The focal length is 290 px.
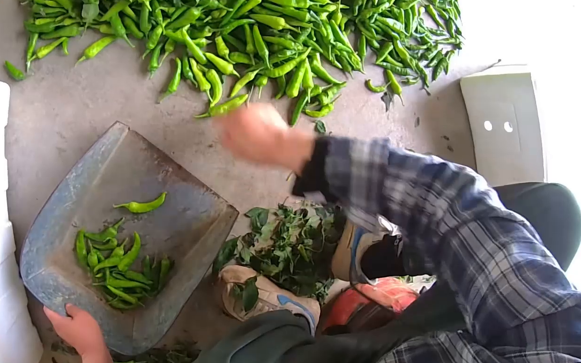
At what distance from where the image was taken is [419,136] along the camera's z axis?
0.649m

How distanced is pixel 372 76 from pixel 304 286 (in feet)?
1.528

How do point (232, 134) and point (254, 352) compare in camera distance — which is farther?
point (232, 134)

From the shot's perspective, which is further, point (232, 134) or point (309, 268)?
point (309, 268)

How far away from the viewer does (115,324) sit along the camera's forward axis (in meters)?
0.408

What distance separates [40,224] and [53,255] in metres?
0.116

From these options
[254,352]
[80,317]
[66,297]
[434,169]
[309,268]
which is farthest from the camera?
[309,268]

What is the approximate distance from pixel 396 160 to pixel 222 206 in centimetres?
32.0

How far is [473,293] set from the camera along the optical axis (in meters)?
0.183

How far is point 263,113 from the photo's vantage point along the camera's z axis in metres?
0.374

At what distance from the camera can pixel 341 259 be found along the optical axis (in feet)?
1.889

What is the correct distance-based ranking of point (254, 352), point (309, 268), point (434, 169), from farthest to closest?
point (309, 268)
point (434, 169)
point (254, 352)

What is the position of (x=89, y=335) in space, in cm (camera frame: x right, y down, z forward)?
(-28.3, 22.1, 29.4)

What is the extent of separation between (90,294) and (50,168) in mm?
257

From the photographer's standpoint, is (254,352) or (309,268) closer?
(254,352)

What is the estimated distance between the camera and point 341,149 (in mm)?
319

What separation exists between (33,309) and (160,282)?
33.2cm

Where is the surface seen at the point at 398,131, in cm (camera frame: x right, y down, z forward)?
(25.1, -11.8, 62.3)

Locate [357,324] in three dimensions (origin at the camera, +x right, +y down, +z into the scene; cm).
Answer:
(14.7, 28.6, 52.6)

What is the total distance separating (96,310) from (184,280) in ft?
0.611

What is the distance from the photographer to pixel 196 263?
462 millimetres

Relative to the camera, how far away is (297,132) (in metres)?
0.350

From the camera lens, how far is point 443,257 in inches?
9.62
